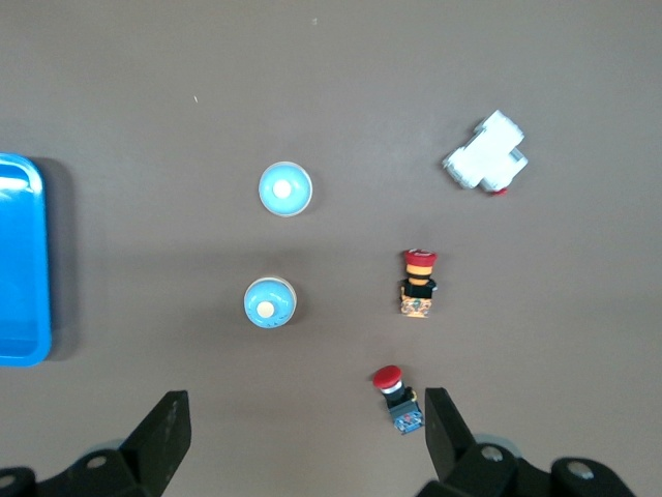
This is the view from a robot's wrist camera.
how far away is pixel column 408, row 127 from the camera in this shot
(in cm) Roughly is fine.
47 cm

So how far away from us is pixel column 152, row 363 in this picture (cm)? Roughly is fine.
53 cm

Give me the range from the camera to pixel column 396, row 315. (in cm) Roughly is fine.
50 cm

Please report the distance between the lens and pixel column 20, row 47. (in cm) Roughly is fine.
48 cm

